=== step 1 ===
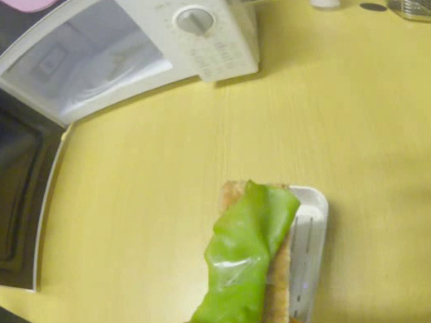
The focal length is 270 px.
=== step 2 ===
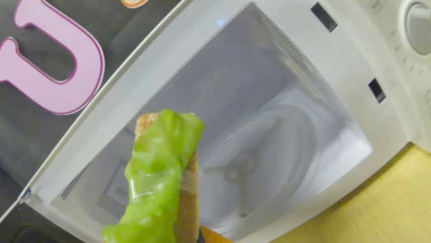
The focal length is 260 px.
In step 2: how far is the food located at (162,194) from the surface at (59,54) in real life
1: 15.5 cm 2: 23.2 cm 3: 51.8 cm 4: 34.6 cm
3: 51.8 cm
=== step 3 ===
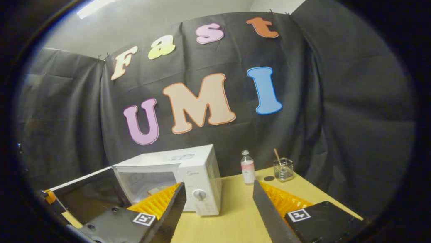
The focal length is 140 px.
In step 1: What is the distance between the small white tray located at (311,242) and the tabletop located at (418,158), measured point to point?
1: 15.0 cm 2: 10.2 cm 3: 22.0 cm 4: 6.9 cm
1: 15.0 cm
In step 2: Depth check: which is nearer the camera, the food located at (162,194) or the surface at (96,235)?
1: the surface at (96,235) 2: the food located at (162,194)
2: the food located at (162,194)
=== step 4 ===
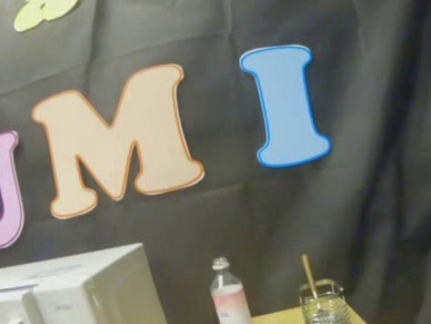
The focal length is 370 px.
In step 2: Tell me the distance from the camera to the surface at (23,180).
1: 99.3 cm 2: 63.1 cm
2: 63.1 cm
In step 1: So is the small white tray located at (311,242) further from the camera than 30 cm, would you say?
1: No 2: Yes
1: No
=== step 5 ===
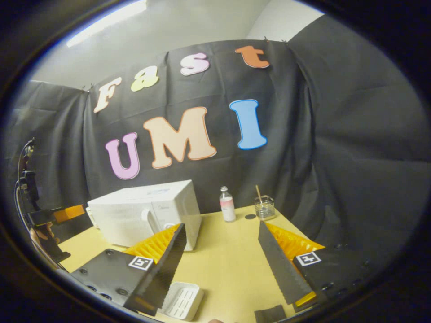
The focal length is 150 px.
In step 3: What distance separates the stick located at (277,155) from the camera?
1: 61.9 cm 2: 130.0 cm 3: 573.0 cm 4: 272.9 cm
1: 61.9 cm
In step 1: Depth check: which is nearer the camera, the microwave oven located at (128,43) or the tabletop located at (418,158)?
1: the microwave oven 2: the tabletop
2: the tabletop
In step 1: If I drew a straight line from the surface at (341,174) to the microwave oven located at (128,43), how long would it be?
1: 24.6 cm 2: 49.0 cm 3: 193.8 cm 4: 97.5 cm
2: 49.0 cm
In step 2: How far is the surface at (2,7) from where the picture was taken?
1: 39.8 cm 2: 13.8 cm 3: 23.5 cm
1: 39.8 cm
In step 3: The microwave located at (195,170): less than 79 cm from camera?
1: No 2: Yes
2: Yes
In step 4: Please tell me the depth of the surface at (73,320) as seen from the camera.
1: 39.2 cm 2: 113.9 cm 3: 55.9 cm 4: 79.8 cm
1: 39.2 cm
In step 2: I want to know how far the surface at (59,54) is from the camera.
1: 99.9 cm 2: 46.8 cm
2: 46.8 cm
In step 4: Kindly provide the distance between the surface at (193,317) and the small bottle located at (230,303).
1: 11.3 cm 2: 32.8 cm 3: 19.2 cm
3: 19.2 cm
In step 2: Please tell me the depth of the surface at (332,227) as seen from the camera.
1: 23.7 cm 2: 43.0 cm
1: 23.7 cm
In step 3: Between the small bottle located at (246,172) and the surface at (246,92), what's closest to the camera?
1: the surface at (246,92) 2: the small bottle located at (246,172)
2: the small bottle located at (246,172)
